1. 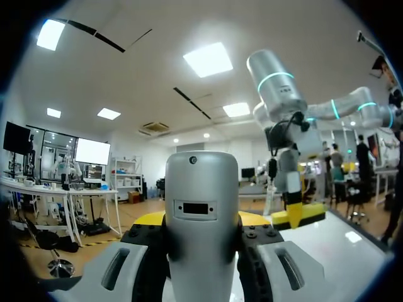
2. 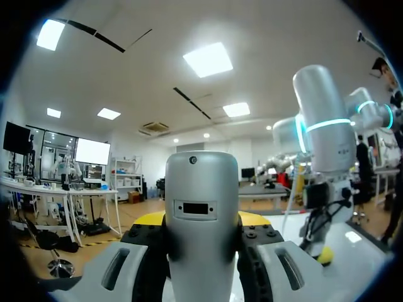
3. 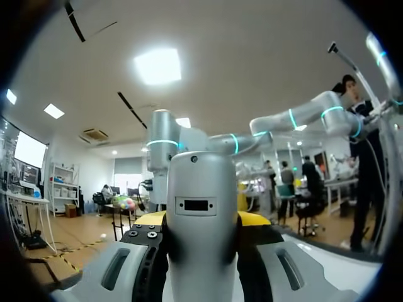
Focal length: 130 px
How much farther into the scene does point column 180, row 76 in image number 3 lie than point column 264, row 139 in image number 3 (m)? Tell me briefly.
Approximately 1.19 metres.

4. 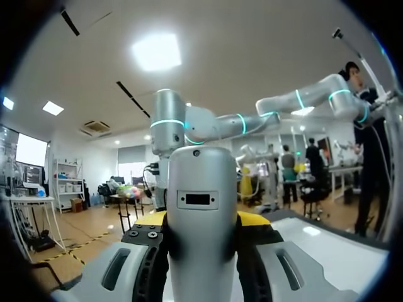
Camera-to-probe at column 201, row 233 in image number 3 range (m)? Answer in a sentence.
That's 0.07 metres.

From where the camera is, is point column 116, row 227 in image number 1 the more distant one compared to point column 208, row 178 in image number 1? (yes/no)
Yes

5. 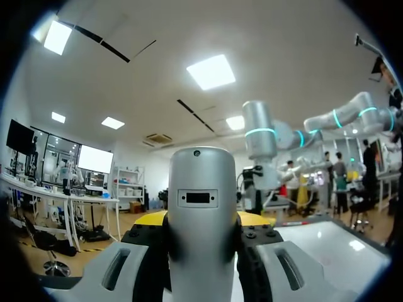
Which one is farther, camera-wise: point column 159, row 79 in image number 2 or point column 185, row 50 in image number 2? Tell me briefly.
Point column 159, row 79 in image number 2, I'd say.

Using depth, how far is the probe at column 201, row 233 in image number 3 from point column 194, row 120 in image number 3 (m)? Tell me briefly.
Approximately 3.24 metres.

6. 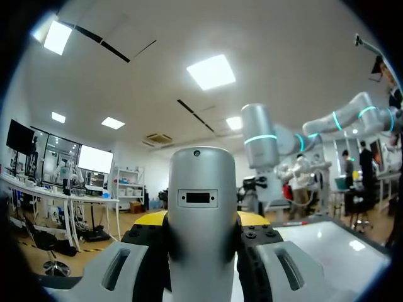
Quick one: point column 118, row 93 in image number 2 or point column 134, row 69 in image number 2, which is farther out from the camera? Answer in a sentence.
Point column 118, row 93 in image number 2 is farther.

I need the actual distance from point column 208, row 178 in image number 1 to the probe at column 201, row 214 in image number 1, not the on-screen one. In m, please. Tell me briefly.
Estimated: 0.02 metres.

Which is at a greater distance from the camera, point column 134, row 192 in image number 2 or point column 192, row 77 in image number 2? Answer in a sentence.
Point column 134, row 192 in image number 2 is further away.

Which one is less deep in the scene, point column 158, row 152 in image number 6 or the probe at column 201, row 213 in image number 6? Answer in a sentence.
The probe at column 201, row 213 in image number 6 is closer.

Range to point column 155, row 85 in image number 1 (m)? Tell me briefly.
2.20 metres from the camera.

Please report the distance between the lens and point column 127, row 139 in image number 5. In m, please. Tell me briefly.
4.17 metres from the camera.

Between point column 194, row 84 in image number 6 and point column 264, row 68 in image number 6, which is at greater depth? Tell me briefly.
Probably point column 194, row 84 in image number 6.

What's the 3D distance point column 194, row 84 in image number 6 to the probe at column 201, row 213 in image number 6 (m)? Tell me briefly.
2.39 metres

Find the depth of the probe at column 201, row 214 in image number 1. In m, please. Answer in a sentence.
The depth is 0.07 metres.

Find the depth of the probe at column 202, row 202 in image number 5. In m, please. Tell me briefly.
Roughly 0.08 metres from the viewpoint.

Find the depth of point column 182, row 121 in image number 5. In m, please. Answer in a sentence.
I'd estimate 3.35 metres.

